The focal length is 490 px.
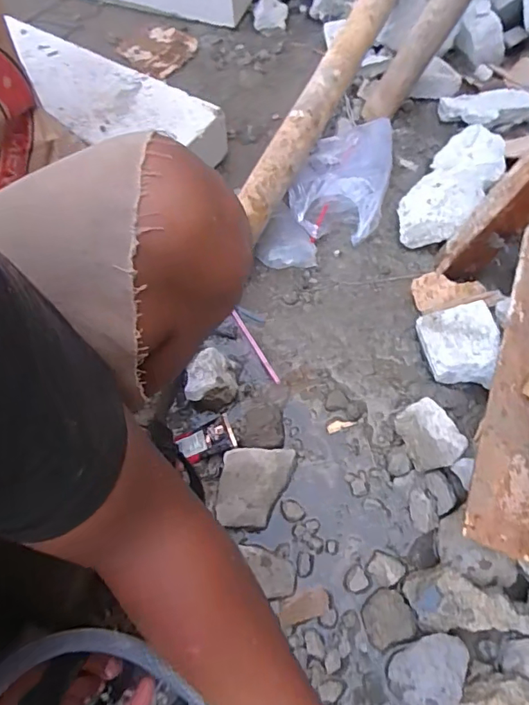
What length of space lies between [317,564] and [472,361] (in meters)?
0.334

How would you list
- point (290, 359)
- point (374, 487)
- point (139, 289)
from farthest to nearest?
point (290, 359) > point (374, 487) > point (139, 289)

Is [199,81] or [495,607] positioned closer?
[495,607]

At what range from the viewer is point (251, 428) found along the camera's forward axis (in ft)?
2.180

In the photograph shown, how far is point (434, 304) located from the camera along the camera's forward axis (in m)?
0.764

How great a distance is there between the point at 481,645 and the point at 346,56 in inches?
36.30

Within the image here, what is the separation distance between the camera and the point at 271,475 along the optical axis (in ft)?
2.066

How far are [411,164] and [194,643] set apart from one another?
2.882ft

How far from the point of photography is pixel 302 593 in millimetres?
585

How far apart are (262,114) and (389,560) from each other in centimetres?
89.4

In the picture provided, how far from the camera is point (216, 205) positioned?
10.93 inches

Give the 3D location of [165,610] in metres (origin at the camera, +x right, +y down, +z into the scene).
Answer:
(-0.062, 0.162, 0.306)

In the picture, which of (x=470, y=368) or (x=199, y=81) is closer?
(x=470, y=368)

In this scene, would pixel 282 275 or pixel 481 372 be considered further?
pixel 282 275

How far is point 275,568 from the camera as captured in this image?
56.9 cm

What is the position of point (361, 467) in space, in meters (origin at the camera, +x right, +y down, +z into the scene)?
(0.128, 0.153, 0.648)

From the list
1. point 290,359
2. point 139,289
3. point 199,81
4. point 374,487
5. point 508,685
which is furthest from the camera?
point 199,81

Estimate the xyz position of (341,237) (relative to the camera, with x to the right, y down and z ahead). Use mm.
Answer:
(136, -202, 859)

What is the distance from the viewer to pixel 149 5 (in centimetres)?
120.4

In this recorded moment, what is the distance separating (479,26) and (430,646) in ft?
3.976

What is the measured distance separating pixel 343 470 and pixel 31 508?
48.8 cm

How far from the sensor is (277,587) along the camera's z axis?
1.860ft

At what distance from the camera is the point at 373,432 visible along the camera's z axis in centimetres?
67.0
